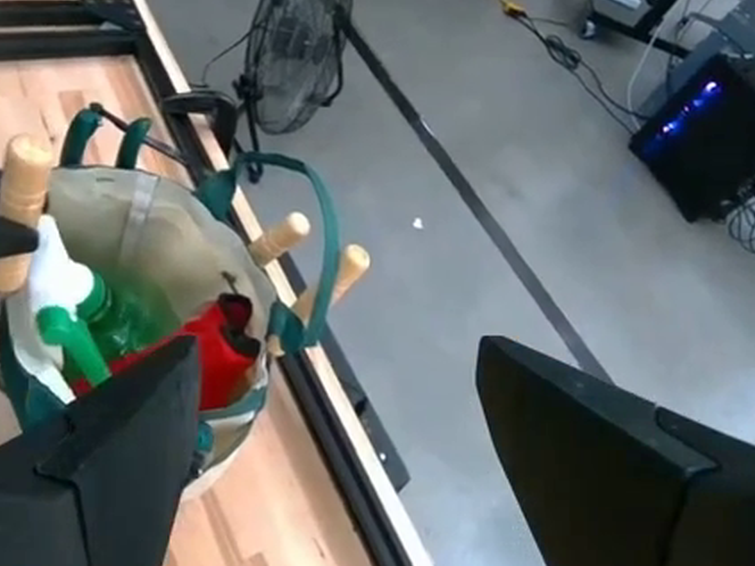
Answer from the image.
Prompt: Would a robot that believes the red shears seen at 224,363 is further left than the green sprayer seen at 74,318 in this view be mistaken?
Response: yes

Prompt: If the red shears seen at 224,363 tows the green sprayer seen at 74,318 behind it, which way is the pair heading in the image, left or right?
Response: right

